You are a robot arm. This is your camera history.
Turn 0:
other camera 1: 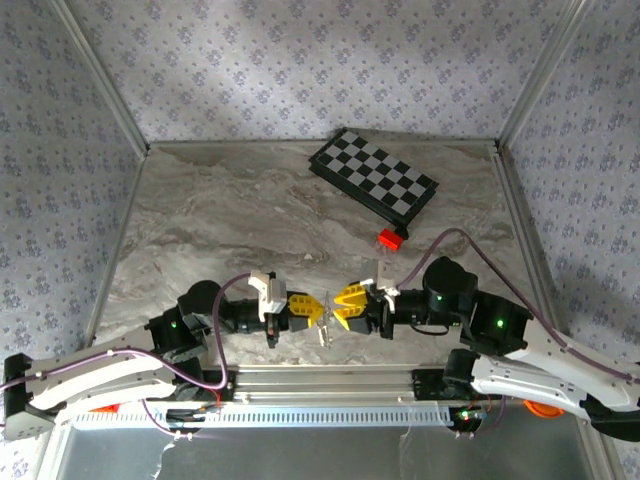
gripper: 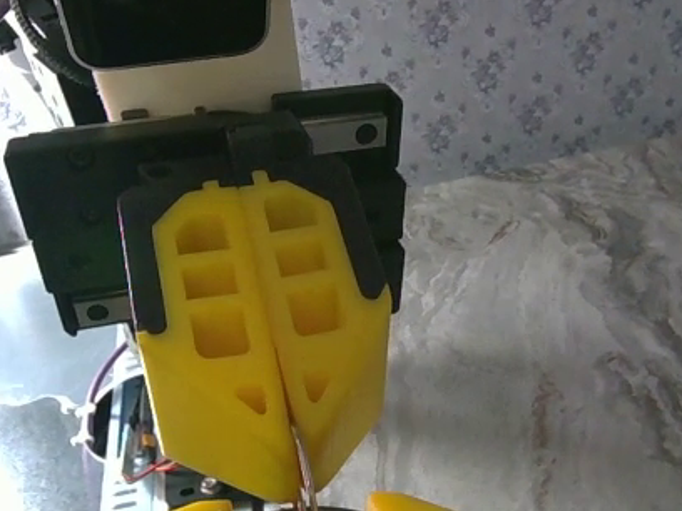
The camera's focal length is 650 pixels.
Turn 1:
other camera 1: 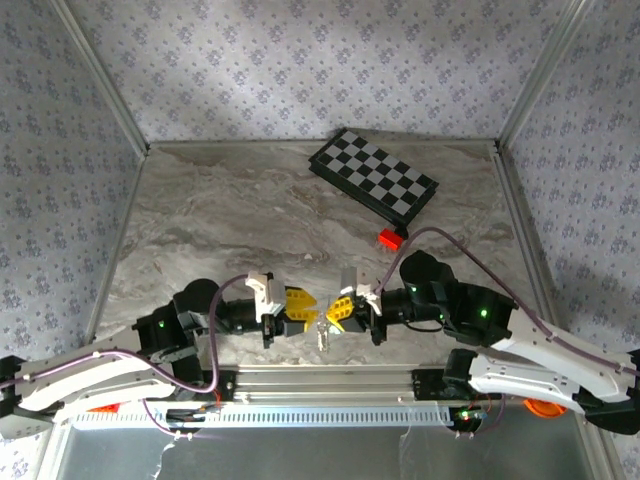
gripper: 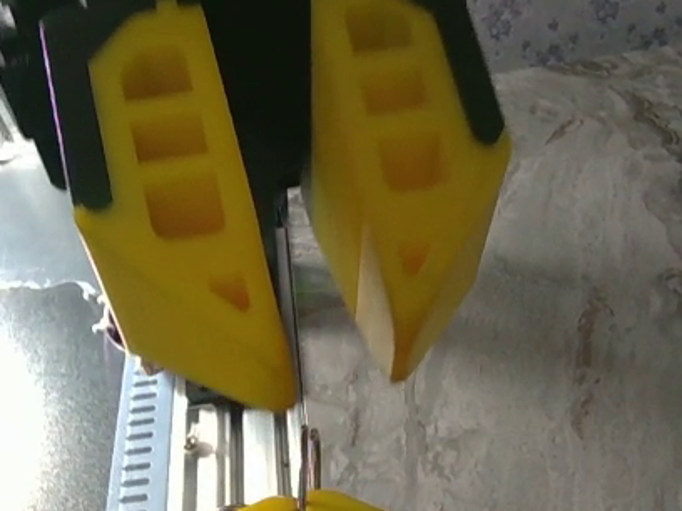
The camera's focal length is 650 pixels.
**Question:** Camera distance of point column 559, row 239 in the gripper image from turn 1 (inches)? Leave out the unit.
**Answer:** 20.5

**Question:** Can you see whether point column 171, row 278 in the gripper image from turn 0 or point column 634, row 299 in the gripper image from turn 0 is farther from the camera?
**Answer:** point column 634, row 299 in the gripper image from turn 0

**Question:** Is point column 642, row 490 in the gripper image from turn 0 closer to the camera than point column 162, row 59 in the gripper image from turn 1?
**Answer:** no

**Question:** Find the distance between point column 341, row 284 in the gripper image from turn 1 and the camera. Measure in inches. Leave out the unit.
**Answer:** 5.1

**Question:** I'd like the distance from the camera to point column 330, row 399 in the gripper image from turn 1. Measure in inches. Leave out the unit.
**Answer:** 17.1

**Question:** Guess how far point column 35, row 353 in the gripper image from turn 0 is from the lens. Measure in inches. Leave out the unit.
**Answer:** 23.5

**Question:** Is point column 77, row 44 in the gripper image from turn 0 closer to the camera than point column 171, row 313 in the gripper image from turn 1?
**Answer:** no

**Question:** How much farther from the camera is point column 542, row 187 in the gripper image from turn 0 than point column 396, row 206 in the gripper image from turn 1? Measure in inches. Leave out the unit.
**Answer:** 24.8

